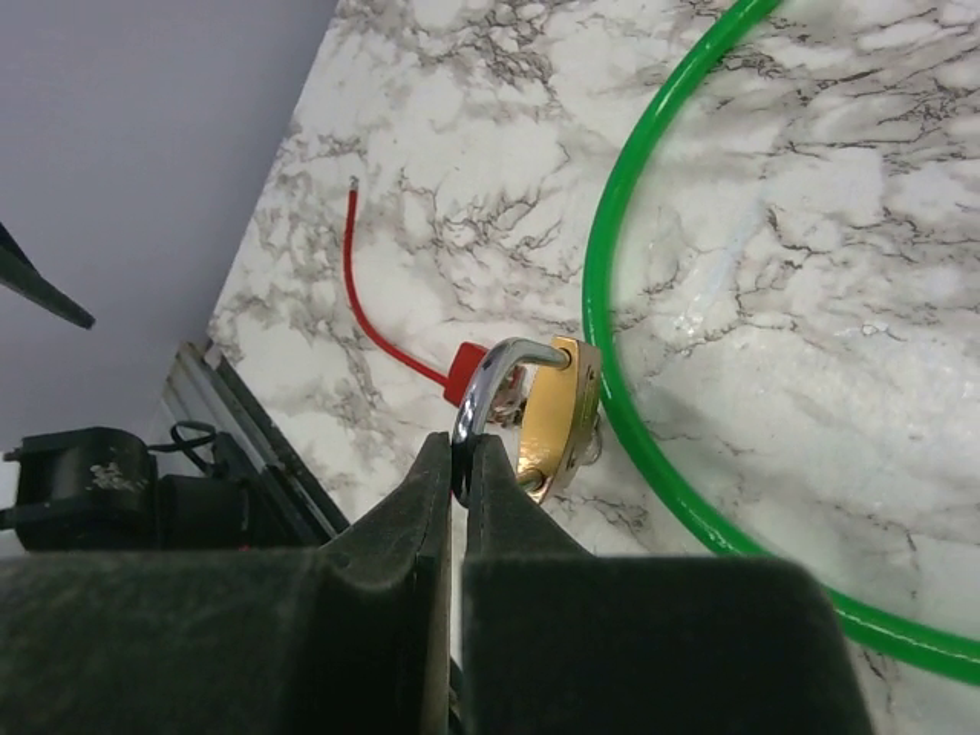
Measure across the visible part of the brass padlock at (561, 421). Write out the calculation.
Real size ≈ 2.5 cm
Edge pixels: (524, 411), (592, 430)
Size in the image = √((592 - 524)² + (430 - 411)²) = 71 px
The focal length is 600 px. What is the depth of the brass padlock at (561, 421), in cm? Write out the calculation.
Depth = focal length · real size / size in the image = 600 · 2.5 / 71 = 21.1 cm
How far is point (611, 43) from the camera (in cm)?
31.4
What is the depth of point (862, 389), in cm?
19.7
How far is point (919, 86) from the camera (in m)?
0.21
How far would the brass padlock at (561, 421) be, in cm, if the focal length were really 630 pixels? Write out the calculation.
Depth = focal length · real size / size in the image = 630 · 2.5 / 71 = 22.2 cm
